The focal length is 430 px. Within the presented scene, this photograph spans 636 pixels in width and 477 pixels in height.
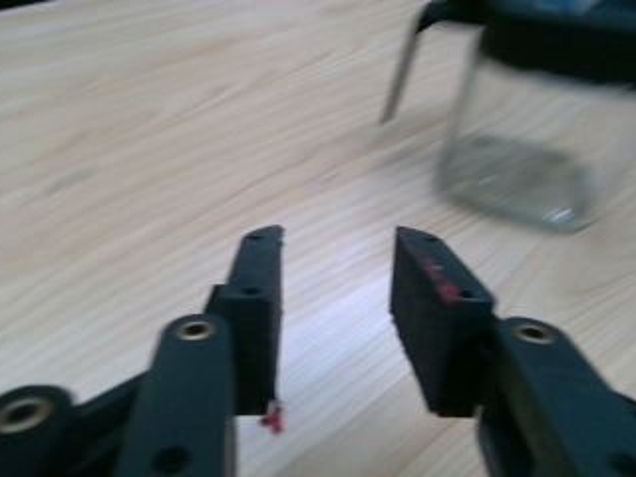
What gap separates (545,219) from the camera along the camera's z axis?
0.652 feet

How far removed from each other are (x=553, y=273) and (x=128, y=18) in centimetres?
36.8

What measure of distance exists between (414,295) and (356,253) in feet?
0.307

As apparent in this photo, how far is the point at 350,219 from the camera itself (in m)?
0.197

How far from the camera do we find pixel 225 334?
0.067m

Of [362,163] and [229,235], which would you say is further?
[362,163]

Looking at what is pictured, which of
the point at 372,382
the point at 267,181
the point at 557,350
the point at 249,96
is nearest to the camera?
the point at 557,350

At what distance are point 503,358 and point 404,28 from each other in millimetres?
337

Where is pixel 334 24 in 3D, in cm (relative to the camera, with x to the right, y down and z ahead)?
(1.3, -17.4, 35.1)

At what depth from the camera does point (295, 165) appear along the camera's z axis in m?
0.223

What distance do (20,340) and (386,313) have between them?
0.441ft

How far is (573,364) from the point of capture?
63mm

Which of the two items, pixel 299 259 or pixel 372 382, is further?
pixel 299 259

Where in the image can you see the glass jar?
[561,120]

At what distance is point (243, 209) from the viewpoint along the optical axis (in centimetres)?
20.0

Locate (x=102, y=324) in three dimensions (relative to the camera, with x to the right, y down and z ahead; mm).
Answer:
(-80, 32, 156)

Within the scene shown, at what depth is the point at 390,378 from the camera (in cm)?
14.6

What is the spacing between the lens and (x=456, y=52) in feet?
1.048
